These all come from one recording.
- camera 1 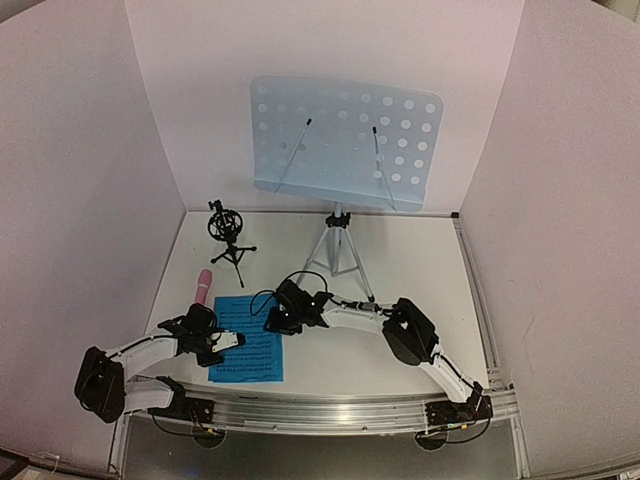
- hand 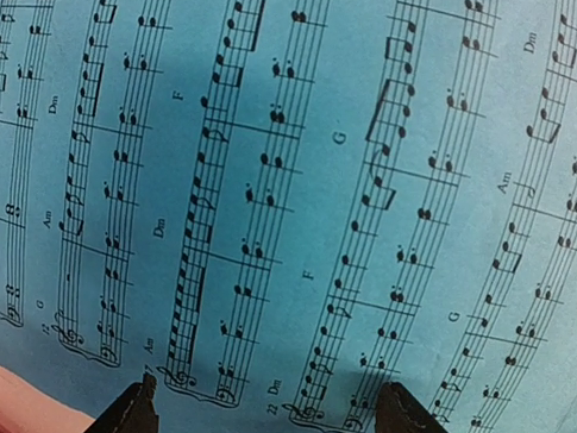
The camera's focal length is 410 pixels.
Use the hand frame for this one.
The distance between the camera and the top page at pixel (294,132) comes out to 0.083 m.
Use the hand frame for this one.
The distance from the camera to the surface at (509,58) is 0.073 m.
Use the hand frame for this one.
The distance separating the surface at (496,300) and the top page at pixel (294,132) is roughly 0.060 m.
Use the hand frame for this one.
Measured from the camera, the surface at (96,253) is 0.097 m away.
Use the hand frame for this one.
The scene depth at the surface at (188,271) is 0.094 m.
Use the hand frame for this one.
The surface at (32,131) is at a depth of 0.092 m.
